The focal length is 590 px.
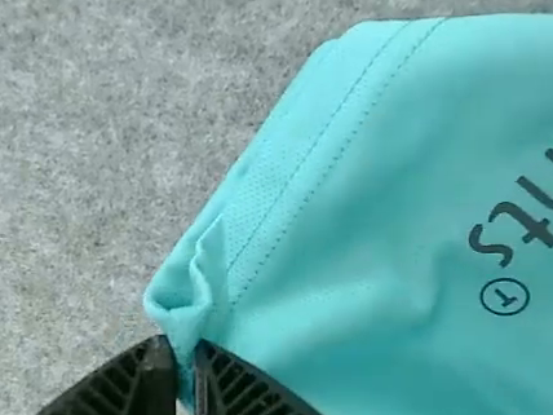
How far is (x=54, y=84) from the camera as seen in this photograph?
0.155 meters

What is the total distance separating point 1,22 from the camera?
15.2 centimetres

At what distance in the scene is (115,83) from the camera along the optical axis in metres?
0.156

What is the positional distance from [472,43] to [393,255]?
2.00 inches

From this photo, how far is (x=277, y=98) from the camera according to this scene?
15.7 cm

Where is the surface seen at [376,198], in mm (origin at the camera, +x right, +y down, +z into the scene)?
(24, -2, 144)

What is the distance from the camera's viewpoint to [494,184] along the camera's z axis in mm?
145

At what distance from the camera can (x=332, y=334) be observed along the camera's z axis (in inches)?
5.79

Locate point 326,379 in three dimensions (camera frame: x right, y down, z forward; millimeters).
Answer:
(13, 43, 149)

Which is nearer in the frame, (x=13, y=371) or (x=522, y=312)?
(x=522, y=312)

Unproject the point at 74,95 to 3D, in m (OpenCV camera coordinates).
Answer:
(-0.054, -0.030, 0.156)

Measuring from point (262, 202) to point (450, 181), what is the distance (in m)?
0.044

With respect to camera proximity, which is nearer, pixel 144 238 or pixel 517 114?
pixel 517 114

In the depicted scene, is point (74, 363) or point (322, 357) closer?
point (322, 357)

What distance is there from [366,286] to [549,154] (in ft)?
0.167

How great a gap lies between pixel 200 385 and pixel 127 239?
59 mm

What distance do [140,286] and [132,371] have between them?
5.1 cm

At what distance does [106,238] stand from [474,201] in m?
0.097

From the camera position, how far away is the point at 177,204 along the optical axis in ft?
0.530

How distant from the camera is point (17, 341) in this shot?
0.557 ft

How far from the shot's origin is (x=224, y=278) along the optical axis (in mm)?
146
